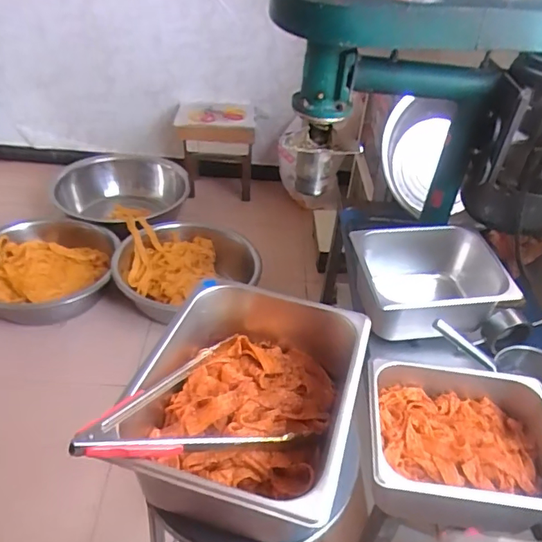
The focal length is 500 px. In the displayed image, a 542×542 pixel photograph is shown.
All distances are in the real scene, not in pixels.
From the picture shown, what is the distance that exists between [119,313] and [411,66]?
4.209 ft

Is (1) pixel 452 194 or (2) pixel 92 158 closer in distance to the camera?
(1) pixel 452 194

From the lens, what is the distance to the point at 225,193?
8.138ft

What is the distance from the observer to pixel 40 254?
1929mm

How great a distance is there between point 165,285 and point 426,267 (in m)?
0.99

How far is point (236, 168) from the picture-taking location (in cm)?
249.5

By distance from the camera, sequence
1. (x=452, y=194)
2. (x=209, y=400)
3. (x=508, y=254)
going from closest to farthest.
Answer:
(x=209, y=400)
(x=452, y=194)
(x=508, y=254)

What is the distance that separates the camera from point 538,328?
3.646ft

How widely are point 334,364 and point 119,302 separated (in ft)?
4.05

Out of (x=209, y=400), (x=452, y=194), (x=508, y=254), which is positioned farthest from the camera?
(x=508, y=254)

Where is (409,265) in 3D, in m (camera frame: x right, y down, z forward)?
(0.345, -0.012, 1.236)

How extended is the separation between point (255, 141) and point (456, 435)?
183.1 cm

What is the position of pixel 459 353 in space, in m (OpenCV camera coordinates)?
(0.426, 0.188, 1.107)

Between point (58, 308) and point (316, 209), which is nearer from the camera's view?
point (58, 308)

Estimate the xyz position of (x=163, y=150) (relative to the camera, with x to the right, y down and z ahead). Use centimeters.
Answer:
(-52.4, -58.5, 247.2)

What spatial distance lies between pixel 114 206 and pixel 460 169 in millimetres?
1673

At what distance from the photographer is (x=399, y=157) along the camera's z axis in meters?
1.58

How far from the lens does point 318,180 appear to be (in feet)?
4.00

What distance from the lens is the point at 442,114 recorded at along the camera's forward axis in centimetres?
147.1

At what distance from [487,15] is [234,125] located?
1461 mm

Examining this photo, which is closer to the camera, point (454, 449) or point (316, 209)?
point (454, 449)

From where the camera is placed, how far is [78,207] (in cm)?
235.0

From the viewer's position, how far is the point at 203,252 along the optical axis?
195.9 cm
